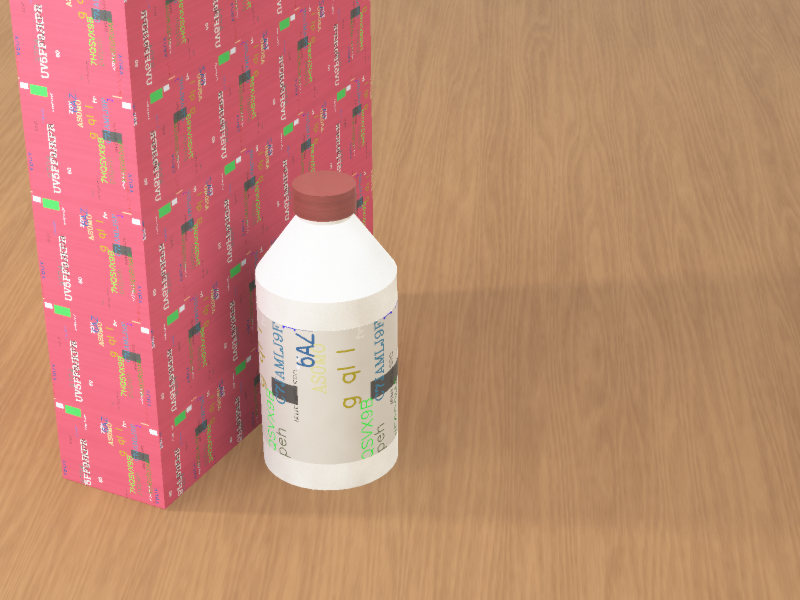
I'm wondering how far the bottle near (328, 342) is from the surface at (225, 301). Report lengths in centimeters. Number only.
6.4
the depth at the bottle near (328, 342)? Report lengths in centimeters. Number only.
80.1
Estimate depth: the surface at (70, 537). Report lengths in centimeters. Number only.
80.5
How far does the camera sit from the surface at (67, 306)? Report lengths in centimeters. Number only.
79.7
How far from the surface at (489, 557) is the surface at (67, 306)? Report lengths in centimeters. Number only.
22.7
